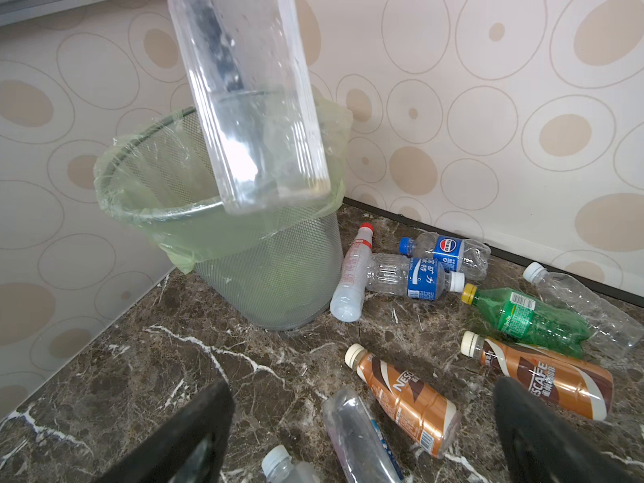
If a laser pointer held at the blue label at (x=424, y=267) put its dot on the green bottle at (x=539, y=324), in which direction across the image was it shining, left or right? right
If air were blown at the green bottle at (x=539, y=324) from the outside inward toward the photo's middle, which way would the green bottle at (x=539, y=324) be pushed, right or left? left
